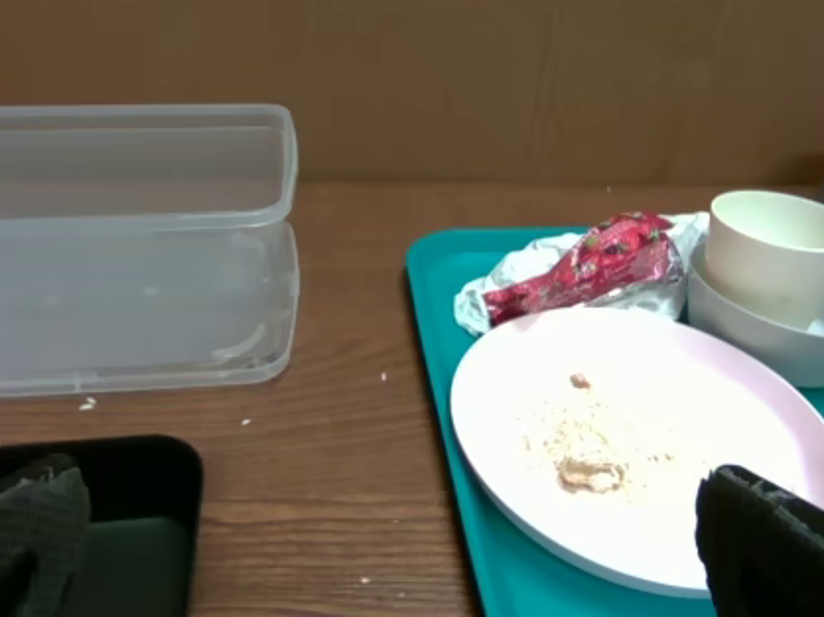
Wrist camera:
Q1. With x growing to the right, is centre_x minus the grey-white bowl at (821, 353)'s x less than zero?
A1. yes

Q2. If a hook dragged the plate at (685, 383) horizontally until it lined up with the picture's centre, would it move left or right?
A2. left

Q3. Pulling the grey-white bowl at (821, 353) to centre it in the picture: is the trailing edge its left or right side?
A3. right

Q4. Should a planner that only sees the right half of the picture be able to grasp the plate at (685, 383)?
A4. yes

